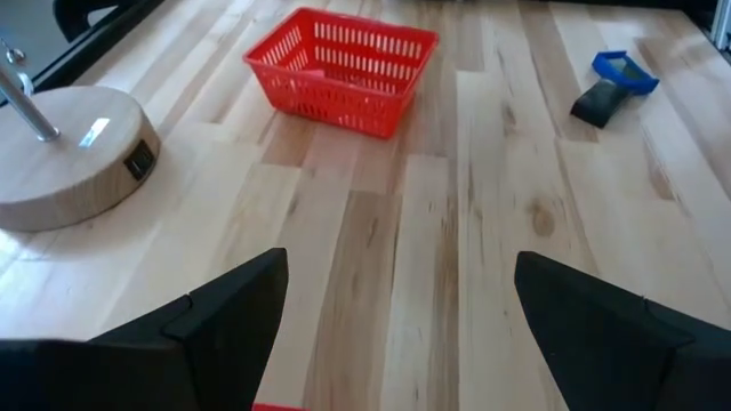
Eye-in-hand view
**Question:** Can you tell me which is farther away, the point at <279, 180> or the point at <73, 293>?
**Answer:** The point at <279, 180> is deeper.

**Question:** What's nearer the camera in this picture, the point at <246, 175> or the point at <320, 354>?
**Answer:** That would be the point at <320, 354>.

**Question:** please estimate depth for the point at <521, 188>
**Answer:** Somewhere near 12.0 inches.

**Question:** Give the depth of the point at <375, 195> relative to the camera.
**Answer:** Its depth is about 11.8 inches.

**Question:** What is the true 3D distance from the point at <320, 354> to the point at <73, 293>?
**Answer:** Just about 6.7 inches.

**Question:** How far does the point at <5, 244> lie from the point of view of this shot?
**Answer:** 10.5 inches or so.

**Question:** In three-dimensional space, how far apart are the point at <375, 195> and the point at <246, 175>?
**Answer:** Around 4.4 inches, point to point.

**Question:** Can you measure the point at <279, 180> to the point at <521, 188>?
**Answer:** Roughly 7.9 inches.

